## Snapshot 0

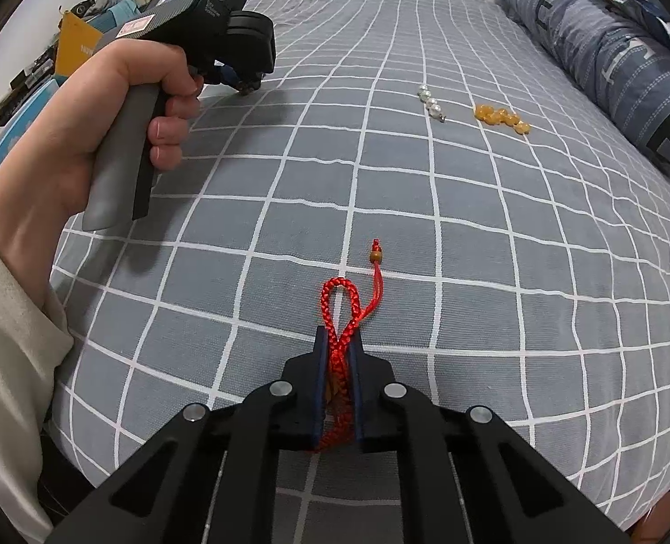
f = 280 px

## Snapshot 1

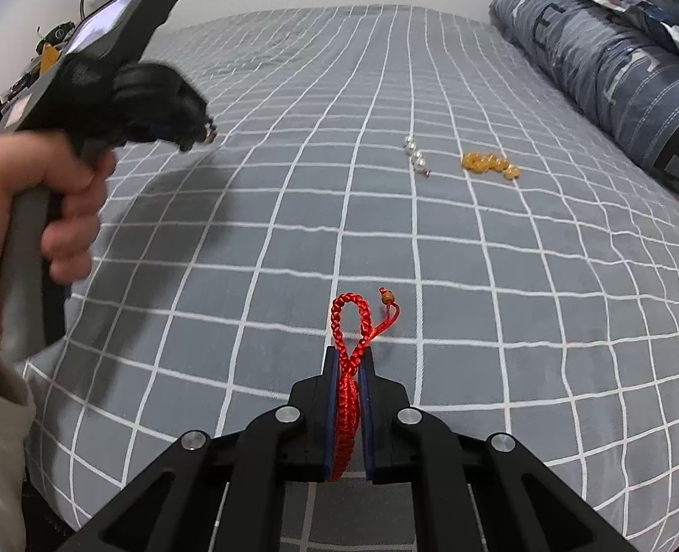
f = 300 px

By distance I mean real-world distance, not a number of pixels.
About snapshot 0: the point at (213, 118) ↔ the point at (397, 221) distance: 18.6 cm
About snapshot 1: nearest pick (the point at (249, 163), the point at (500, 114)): the point at (249, 163)
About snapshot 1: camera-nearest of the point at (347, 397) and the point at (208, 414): the point at (347, 397)
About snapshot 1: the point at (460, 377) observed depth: 14.0 cm
